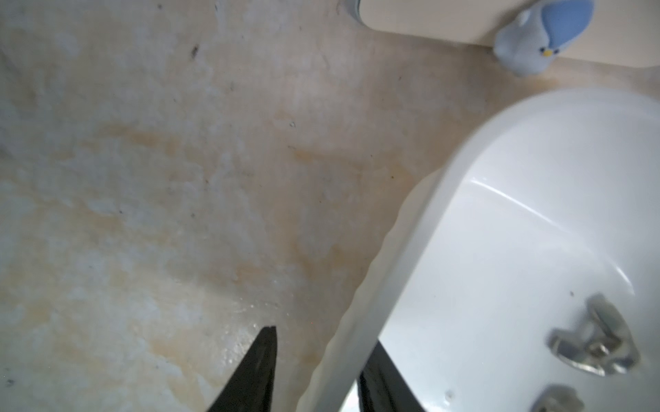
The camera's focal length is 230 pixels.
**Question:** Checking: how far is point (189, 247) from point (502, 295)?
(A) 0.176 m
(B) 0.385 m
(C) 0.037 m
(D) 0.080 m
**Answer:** A

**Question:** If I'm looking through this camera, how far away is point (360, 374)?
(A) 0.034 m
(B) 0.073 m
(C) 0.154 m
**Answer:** B

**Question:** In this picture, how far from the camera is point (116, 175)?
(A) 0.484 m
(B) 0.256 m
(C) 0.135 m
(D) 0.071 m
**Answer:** C

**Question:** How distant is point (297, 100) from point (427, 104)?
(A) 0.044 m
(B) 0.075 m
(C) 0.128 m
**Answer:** B

